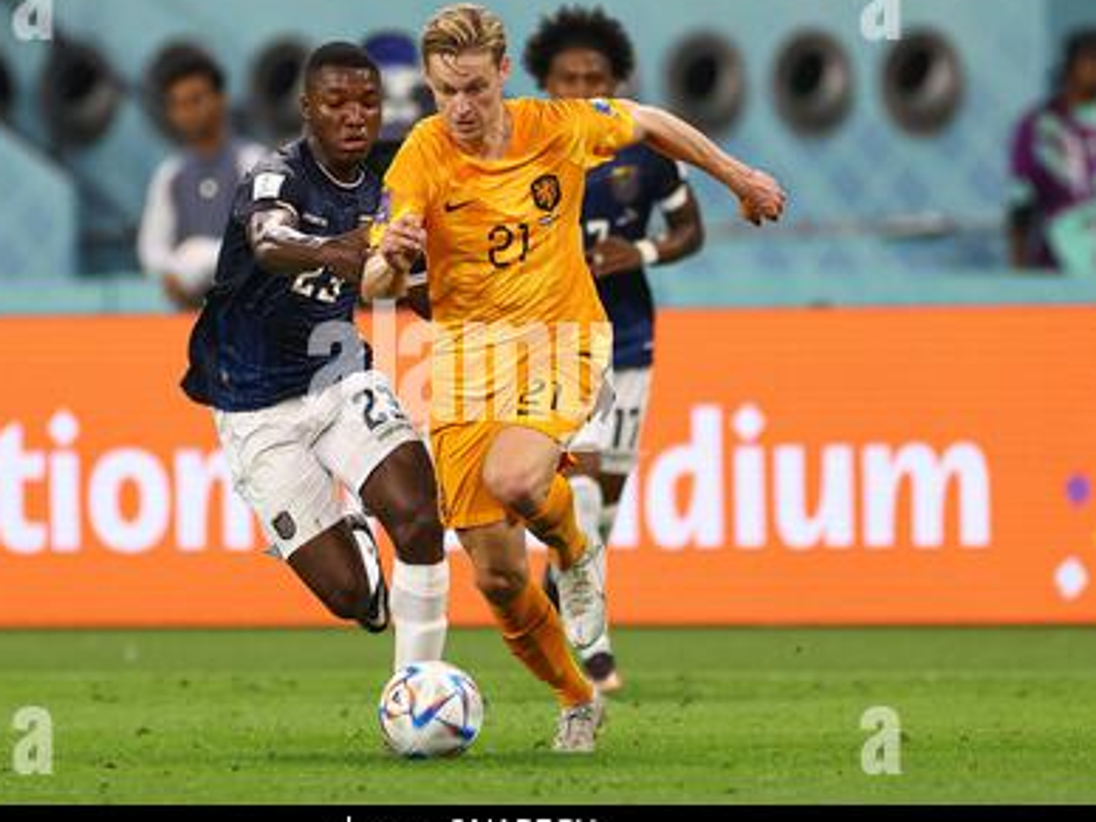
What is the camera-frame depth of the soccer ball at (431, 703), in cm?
1088.3
